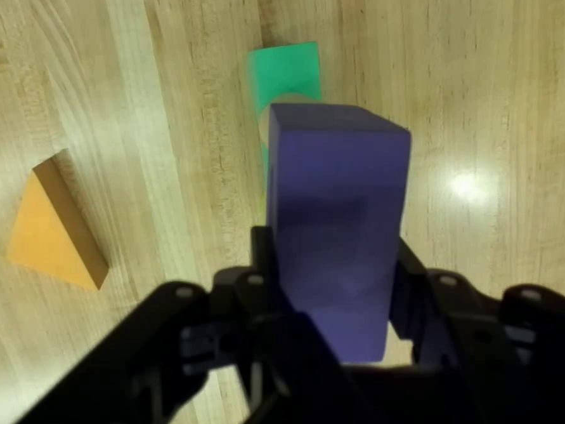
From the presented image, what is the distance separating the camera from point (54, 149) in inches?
13.65

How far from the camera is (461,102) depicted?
1.241ft

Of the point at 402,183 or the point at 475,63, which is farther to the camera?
the point at 475,63

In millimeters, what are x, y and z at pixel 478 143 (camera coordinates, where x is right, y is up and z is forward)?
(157, 56, 391)

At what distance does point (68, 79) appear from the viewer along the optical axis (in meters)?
0.332

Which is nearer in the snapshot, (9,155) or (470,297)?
(470,297)

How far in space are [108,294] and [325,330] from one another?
29.0 cm

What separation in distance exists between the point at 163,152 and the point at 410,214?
21.2 centimetres

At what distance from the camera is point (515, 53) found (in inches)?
14.62

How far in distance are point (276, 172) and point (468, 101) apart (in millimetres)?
290

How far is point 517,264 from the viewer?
1.421 feet

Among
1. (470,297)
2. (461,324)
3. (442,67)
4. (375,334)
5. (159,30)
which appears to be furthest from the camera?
(442,67)

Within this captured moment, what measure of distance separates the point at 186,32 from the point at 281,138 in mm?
238

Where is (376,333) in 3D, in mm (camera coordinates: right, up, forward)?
(30, -39, 153)

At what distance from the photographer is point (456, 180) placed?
0.399m

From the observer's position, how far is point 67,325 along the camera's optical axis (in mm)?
394

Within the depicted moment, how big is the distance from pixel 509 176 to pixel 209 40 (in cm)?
26.8

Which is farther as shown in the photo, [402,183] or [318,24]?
[318,24]

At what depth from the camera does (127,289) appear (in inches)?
15.37

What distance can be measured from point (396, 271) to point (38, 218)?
10.79 inches

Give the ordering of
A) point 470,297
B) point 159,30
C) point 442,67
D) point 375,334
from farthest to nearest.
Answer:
point 442,67 → point 159,30 → point 375,334 → point 470,297

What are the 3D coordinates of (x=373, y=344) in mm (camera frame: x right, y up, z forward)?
(29, -43, 154)

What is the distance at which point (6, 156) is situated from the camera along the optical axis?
34.3 centimetres
